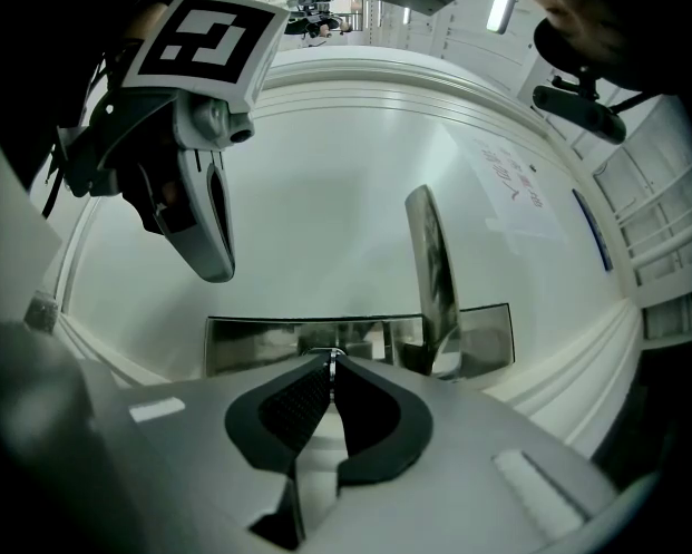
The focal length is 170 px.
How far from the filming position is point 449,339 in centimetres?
8.6

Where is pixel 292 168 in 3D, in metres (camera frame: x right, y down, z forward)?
(-0.076, -0.155, 0.211)

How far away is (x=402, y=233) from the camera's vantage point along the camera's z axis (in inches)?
7.14

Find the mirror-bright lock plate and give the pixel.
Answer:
(255, 346)

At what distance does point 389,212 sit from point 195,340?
26.6 cm

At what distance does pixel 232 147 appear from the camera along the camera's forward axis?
23.4cm

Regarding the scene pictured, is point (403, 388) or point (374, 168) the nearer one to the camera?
point (403, 388)

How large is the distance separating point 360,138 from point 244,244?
0.812ft

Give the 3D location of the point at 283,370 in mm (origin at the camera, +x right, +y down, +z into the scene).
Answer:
(-34, 51, 83)

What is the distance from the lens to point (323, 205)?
190 millimetres

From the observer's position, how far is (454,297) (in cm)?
8.7

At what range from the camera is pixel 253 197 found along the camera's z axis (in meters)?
0.195

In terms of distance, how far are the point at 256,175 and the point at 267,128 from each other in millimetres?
155

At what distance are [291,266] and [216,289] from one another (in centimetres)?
9.1

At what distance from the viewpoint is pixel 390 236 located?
180 mm

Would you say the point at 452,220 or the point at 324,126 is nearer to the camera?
the point at 452,220

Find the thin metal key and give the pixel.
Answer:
(332, 357)

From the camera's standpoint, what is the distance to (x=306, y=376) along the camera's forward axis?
0.268ft

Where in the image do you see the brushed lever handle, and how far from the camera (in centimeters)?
(430, 270), 10.2 centimeters
